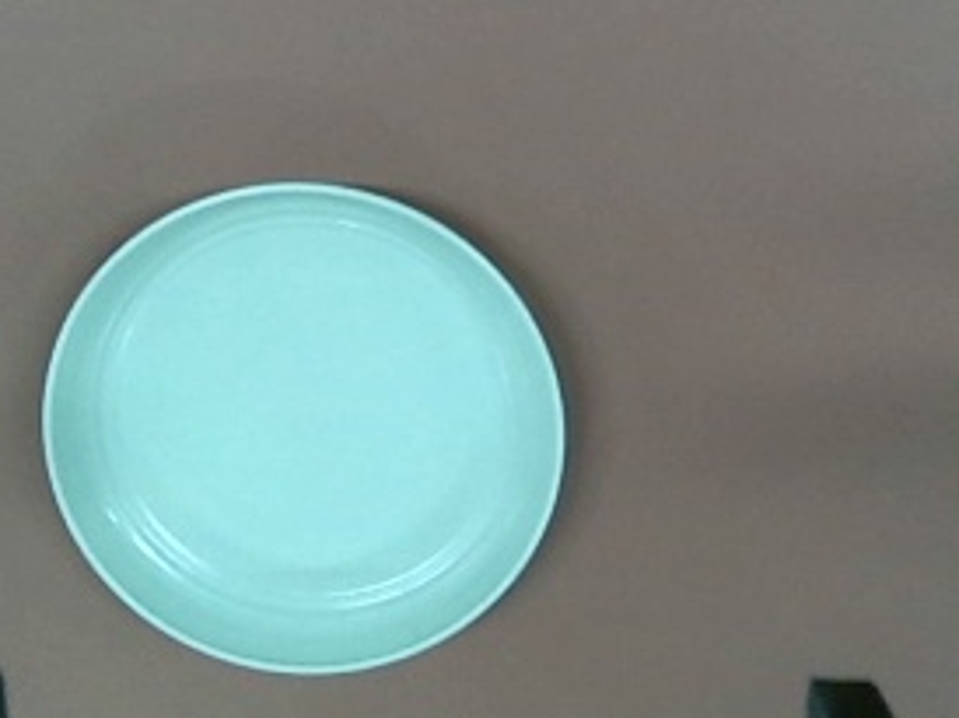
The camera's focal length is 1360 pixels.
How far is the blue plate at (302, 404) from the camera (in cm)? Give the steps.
Physical size ≈ 19.7 cm
Opposite edges: (47, 427), (561, 427)
Size in pixels = 561 - 47 = 514 px
Depth = focal length · physical size / size in pixels = 1360 · 19.7 / 514 = 52.1 cm
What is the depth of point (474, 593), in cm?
53.4
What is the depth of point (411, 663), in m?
0.56
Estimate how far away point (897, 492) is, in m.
0.55
